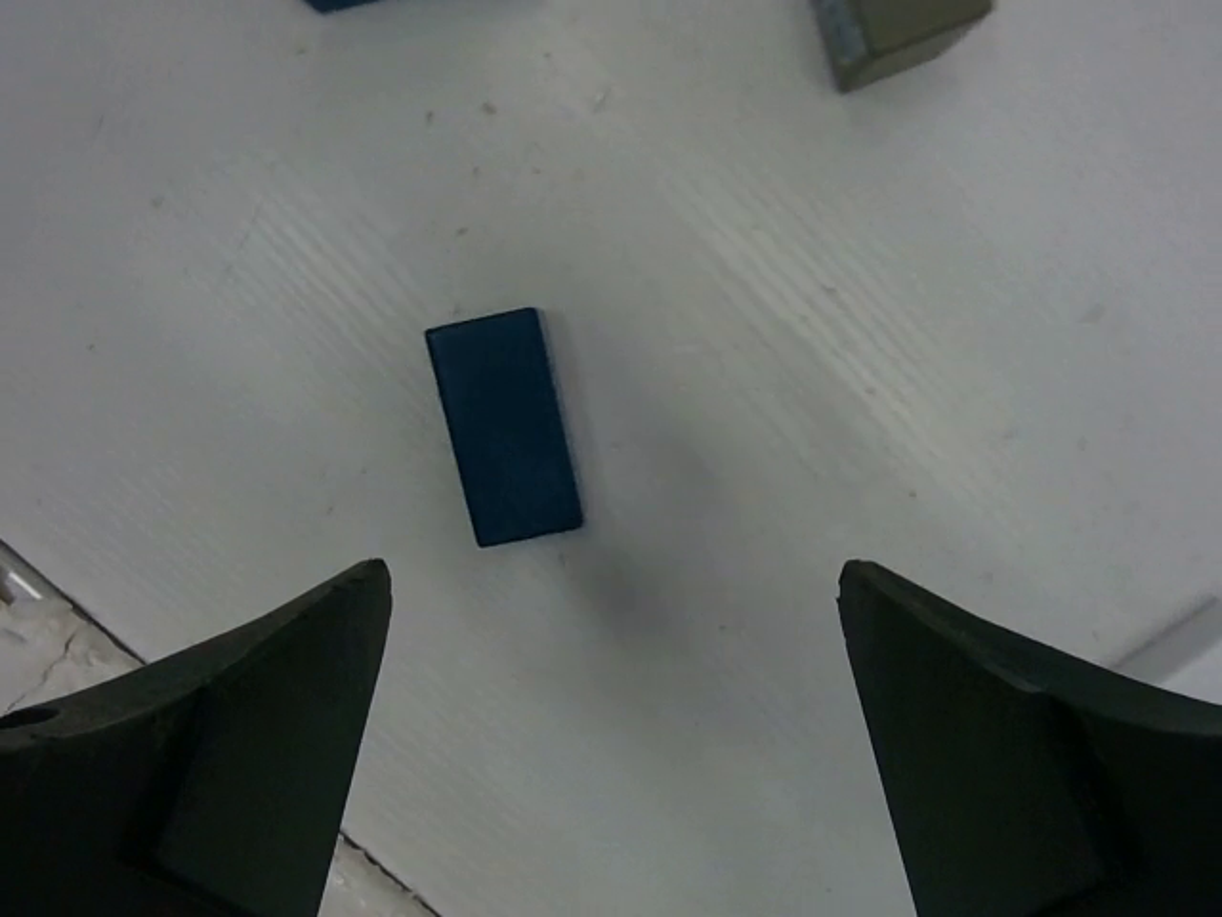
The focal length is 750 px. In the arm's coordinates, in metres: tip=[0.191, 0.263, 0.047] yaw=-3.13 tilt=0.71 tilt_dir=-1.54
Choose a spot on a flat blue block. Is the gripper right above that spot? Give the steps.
Flat blue block: pixel (505, 426)
Going straight down, the gripper lands at: (626, 496)
Gap right in the image ~ -0.032 m
Gap up in the image ~ 0.021 m
Image right, in the arm's axes = (cos(yaw), sin(yaw)) = (cos(-3.13), sin(-3.13)) = (-1.000, -0.012)
Image up, in the arm's axes = (-sin(yaw), cos(yaw)) = (0.012, -1.000)
Move = gap right * image right + gap up * image up = -0.032 * (-1.000, -0.012) + 0.021 * (0.012, -1.000) = (0.032, -0.021) m
New position = tip + move = (0.191, 0.263) + (0.032, -0.021) = (0.223, 0.242) m
Distance to move = sqrt(0.032**2 + (-0.021)**2) = 0.038 m
Lined up (within 0.02 m)? 0.038 >= 0.02, so no
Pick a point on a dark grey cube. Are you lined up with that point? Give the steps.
Dark grey cube: pixel (898, 35)
Going straight down, the gripper lands at: (626, 496)
Gap right in the image ~ 0.060 m
Gap up in the image ~ 0.109 m
Image right, in the arm's axes = (cos(yaw), sin(yaw)) = (cos(-3.13), sin(-3.13)) = (-1.000, -0.012)
Image up, in the arm's axes = (-sin(yaw), cos(yaw)) = (0.012, -1.000)
Move = gap right * image right + gap up * image up = 0.060 * (-1.000, -0.012) + 0.109 * (0.012, -1.000) = (-0.059, -0.110) m
New position = tip + move = (0.191, 0.263) + (-0.059, -0.110) = (0.132, 0.153) m
Distance to move = sqrt((-0.059)**2 + (-0.110)**2) = 0.125 m
Lined up (within 0.02 m)? 0.125 >= 0.02, so no
